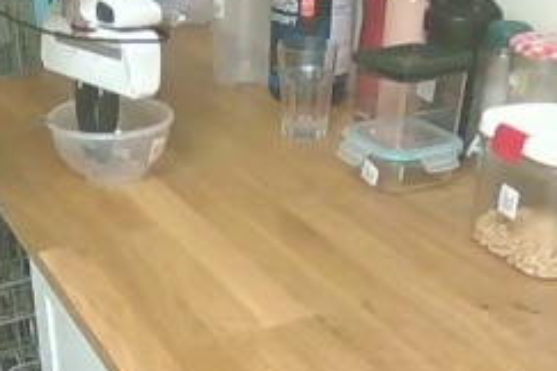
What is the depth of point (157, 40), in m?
1.027
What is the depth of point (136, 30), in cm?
101.3
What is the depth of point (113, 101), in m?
1.091
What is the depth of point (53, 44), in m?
1.123
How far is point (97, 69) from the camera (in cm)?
106.8
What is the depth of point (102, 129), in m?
1.104
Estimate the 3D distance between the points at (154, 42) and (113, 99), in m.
0.100
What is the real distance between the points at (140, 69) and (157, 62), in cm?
2.4
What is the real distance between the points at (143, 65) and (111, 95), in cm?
7.8
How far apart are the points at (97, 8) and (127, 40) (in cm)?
5.3
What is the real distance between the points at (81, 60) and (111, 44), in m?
0.064
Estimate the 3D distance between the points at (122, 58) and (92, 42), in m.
0.062
